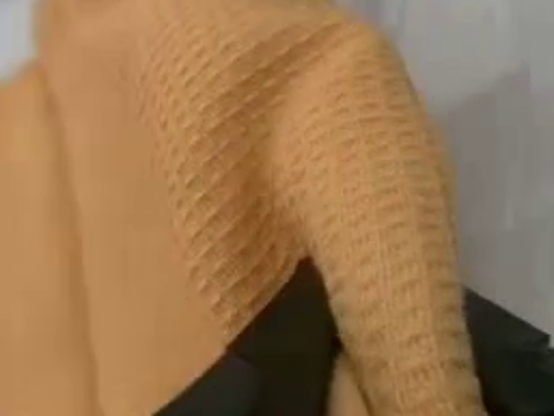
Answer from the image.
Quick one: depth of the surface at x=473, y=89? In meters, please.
Around 0.207 meters.
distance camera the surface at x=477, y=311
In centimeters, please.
Around 8.3 centimeters.
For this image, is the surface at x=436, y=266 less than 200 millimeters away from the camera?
Yes.
